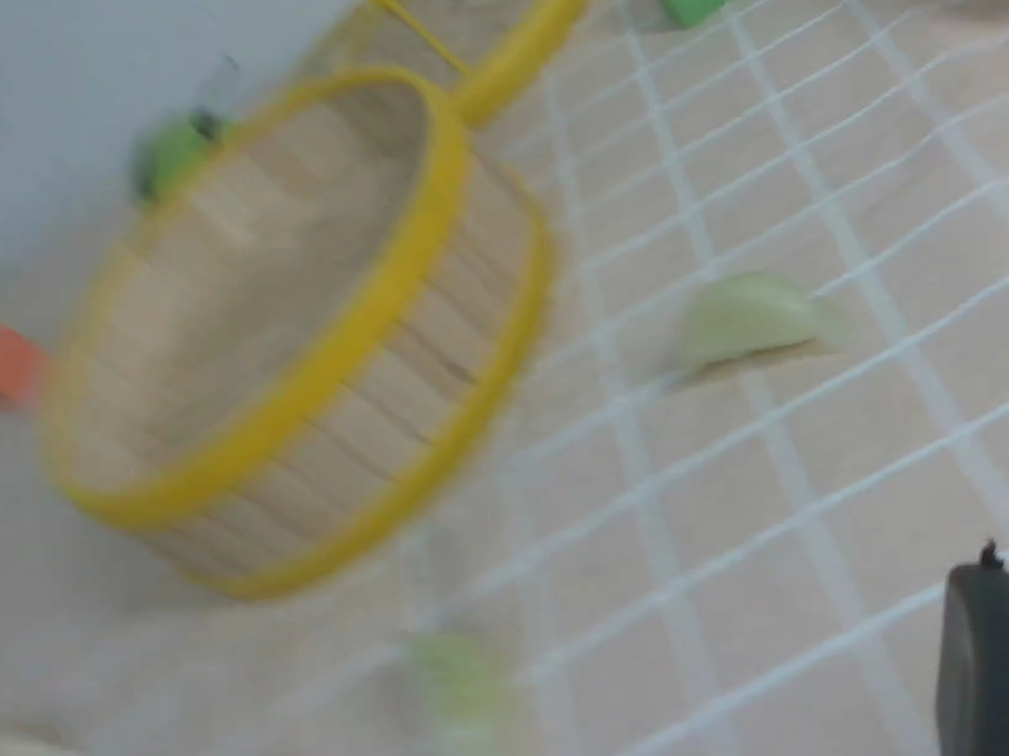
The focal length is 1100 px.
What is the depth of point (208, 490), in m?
0.379
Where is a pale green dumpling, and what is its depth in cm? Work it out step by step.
Location: (752, 313)
Edge pixels: (748, 273), (762, 350)
Size in the image = sqrt((762 - 748)^2 + (350 - 273)^2) = 78 px
True size ≈ 2.4 cm
Distance from the camera = focal length * true size / size in the image = 1100 * 2.4 / 78 = 33.8 cm
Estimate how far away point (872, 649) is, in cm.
27.1
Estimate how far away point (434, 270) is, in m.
0.388
